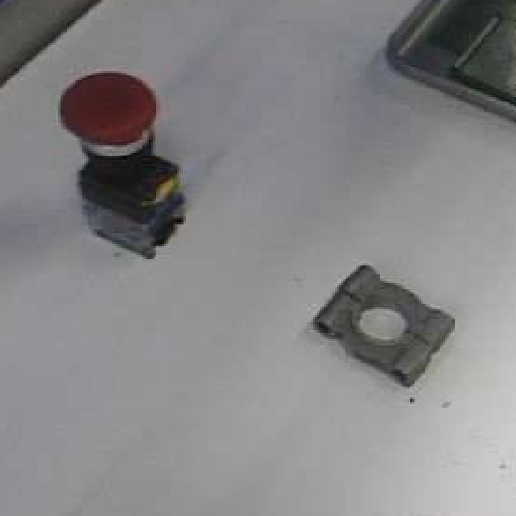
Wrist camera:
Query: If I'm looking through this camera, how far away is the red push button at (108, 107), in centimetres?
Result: Roughly 36.9 centimetres.
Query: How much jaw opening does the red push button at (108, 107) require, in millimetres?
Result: Roughly 37 millimetres.
